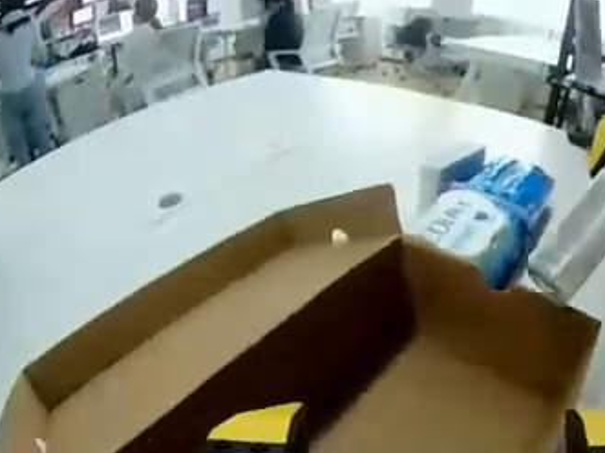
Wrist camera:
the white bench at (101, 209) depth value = 54.6 cm
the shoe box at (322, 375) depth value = 24.9 cm
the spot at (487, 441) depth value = 20.7 cm
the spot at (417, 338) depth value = 29.0 cm
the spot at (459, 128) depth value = 70.2 cm
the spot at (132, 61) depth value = 241.6 cm
